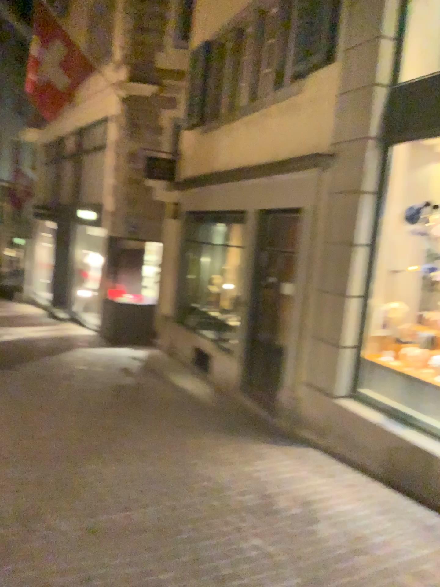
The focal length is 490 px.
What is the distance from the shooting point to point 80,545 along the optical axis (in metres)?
2.87

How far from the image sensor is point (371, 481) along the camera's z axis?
3.98 meters

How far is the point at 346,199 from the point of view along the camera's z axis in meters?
4.61

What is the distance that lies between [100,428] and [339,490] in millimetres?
2340

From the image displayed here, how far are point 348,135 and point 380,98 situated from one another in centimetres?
41

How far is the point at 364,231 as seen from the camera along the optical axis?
14.6 feet

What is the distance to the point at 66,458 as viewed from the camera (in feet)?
13.5

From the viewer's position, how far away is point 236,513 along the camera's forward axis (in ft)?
10.9

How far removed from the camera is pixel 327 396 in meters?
4.70

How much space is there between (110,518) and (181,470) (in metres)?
0.89

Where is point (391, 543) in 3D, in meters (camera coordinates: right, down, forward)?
(1.07, 1.59, 3.06)

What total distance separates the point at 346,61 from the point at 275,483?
12.4 ft

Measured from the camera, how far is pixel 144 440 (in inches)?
181

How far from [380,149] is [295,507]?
3.05 m

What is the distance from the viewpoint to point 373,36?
4.38 m

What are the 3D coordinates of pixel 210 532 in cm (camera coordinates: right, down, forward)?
(-5, 153, 309)

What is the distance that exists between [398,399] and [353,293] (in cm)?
101

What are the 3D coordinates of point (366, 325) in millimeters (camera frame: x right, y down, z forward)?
(1365, 357, 4574)
